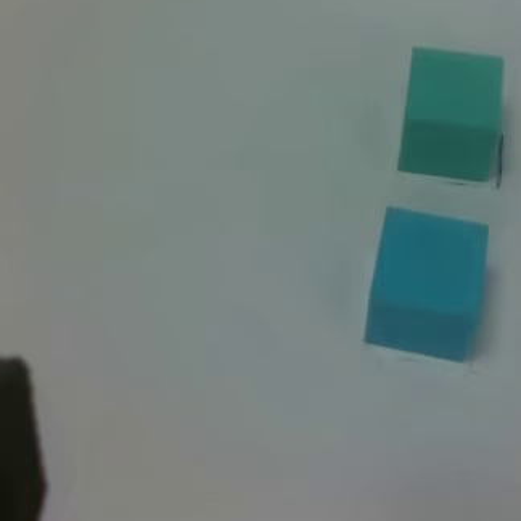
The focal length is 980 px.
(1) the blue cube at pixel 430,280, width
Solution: 4.1 centimetres
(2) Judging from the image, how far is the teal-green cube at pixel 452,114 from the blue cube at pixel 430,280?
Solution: 8.1 centimetres
